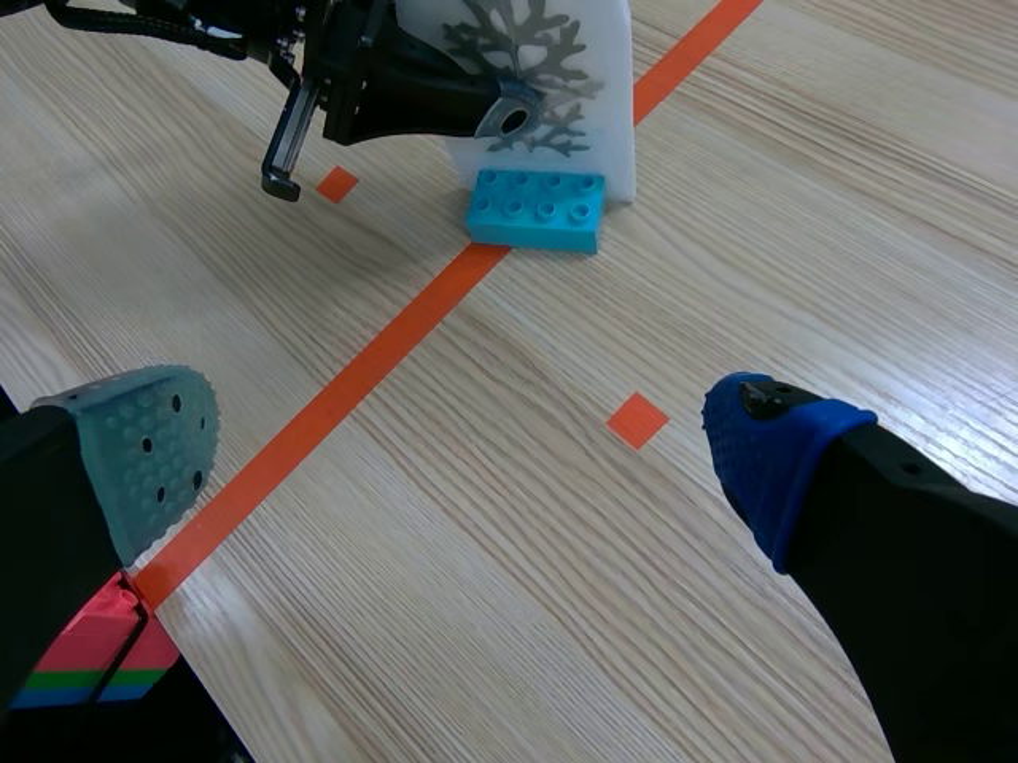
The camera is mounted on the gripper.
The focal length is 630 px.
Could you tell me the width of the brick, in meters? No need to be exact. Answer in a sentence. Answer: The breadth of the brick is about 0.04m.
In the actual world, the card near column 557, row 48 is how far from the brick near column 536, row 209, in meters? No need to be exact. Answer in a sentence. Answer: The estimated distance from the brick to the card is 0.08m.
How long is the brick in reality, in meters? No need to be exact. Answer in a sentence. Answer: End to end, the brick spans about 0.07m.
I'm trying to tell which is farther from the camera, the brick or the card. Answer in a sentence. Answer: Of the brick and the card, the camera is farther from the brick.
